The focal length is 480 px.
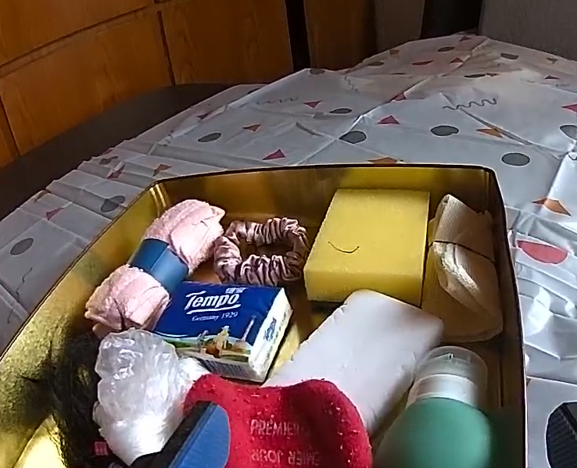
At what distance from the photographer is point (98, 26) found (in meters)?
0.86

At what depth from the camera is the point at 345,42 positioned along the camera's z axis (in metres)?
1.38

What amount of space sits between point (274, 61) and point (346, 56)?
276 millimetres

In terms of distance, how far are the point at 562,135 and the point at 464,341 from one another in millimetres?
335

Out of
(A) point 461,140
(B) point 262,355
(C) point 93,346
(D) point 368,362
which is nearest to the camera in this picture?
(D) point 368,362

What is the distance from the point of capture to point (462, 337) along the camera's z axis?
0.785 feet

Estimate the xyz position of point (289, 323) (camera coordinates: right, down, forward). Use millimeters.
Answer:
(0, 54, 287)

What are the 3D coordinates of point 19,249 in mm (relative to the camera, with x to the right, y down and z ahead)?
(-300, 10, 472)

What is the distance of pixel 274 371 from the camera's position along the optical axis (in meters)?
0.26

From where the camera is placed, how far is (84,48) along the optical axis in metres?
0.86

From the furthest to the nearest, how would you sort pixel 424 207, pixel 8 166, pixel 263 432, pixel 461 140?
pixel 8 166 > pixel 461 140 > pixel 424 207 > pixel 263 432

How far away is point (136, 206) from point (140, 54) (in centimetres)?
71.5

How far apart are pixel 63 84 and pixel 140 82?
0.596 feet

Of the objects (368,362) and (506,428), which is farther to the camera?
(368,362)

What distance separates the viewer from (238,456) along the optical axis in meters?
0.18

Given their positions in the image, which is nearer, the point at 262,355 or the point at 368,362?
the point at 368,362

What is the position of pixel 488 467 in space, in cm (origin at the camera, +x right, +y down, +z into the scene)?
(6.9, 8.3, 14.6)

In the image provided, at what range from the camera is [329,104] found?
2.071 ft

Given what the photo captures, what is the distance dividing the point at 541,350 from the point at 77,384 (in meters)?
0.26

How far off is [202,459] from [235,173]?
0.30 meters

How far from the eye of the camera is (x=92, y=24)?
0.86 m

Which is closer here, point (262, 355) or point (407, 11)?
point (262, 355)

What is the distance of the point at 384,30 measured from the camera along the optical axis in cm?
146.6
